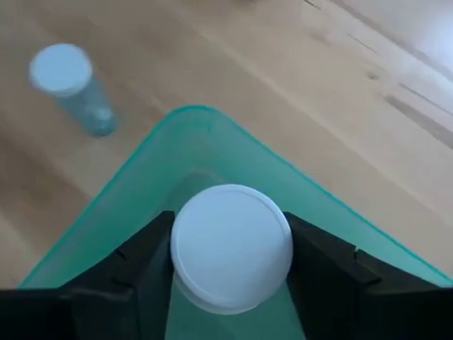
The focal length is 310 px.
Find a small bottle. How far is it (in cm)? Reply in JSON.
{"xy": [62, 78], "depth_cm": 14.8}
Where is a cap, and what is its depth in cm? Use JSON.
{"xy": [230, 231], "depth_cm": 9.1}
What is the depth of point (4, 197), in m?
0.194
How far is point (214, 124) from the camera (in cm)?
20.6
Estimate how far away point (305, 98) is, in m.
0.211
